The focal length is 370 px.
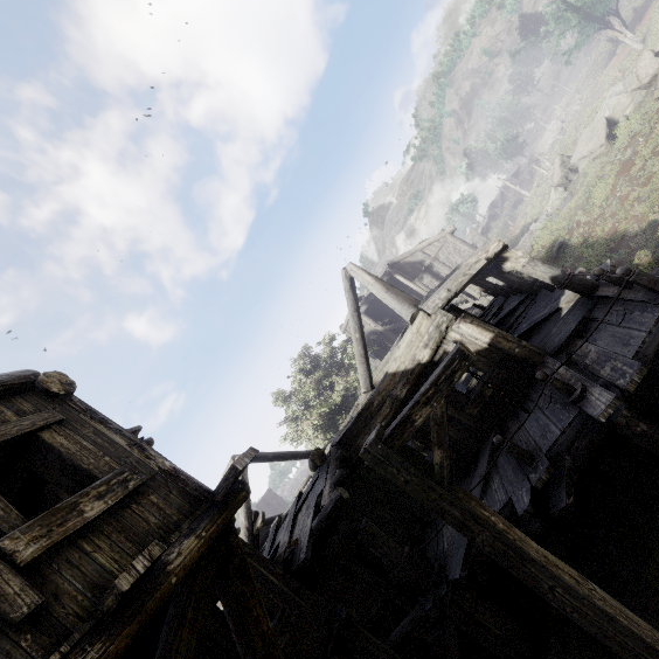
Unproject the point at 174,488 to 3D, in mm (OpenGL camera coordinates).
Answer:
(-1800, -1861, -4465)

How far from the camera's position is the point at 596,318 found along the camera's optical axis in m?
8.05

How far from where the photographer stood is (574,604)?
3.48m

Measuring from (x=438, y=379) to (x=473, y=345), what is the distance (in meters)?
6.25

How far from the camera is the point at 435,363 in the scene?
374 inches

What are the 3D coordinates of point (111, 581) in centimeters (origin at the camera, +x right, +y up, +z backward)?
(-185, -215, -329)

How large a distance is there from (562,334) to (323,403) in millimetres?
20393

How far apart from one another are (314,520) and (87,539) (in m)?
5.61

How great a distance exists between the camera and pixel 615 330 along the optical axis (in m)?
7.16

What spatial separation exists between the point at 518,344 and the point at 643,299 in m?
2.63

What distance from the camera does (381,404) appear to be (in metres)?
9.95

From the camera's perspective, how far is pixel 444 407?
3.50 m

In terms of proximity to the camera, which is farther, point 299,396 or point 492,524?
point 299,396

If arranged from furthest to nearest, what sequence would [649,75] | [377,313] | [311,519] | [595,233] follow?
[377,313], [649,75], [595,233], [311,519]

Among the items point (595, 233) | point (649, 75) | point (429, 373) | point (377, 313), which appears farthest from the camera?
point (377, 313)

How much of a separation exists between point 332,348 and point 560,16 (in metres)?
47.1

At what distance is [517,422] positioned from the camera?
8.45m

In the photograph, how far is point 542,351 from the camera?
8758 millimetres

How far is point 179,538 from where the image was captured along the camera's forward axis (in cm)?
387

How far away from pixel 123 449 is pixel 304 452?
585 inches

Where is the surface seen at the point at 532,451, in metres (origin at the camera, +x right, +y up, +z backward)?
(3.92, -2.35, -7.19)

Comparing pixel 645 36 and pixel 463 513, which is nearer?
pixel 463 513

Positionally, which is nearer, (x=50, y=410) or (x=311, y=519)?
(x=50, y=410)
